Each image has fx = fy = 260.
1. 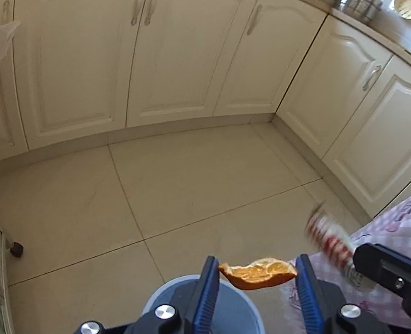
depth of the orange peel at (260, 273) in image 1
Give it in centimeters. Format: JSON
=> {"answer_cm": 10.5}
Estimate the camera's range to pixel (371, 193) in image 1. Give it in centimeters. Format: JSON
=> {"answer_cm": 100.5}
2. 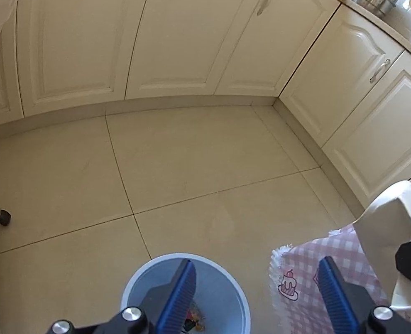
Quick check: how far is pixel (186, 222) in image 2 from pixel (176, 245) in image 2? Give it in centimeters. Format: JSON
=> {"answer_cm": 9.4}
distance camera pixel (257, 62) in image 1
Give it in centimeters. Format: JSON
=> {"answer_cm": 111.4}
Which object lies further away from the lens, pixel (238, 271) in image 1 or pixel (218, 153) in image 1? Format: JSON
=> {"answer": "pixel (218, 153) in image 1"}
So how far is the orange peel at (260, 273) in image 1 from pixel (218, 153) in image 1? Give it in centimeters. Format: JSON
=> {"answer_cm": 110.8}
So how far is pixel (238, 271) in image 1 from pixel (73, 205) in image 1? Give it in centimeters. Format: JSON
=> {"answer_cm": 88.7}
